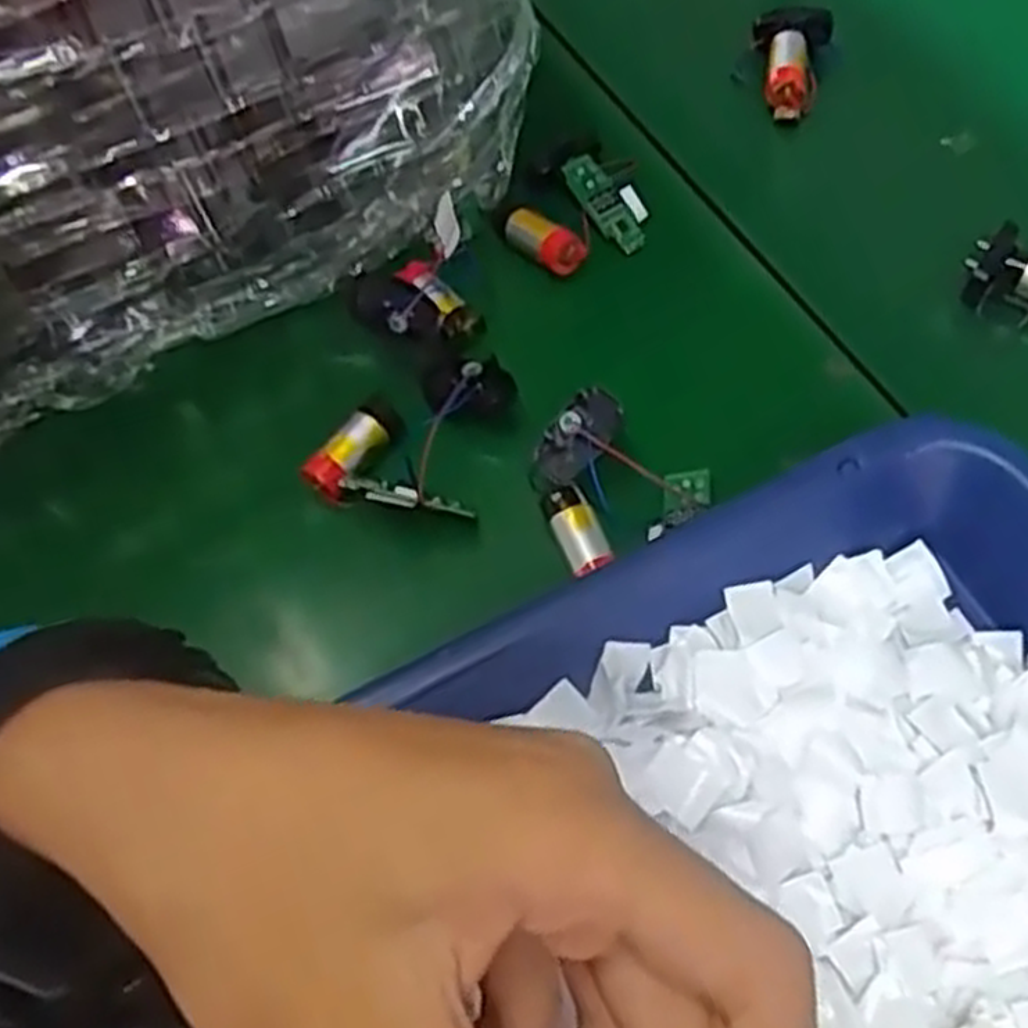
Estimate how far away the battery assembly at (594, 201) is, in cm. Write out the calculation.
Opposite edges: (497, 230), (636, 183)
Physical size ≈ 5.6 cm
Apparent size = √((636 - 497)² + (230 - 183)²) = 147 px
Focal length ≈ 1060 px
Depth = focal length · physical size / apparent size = 1060 · 5.6 / 147 = 40.4 cm
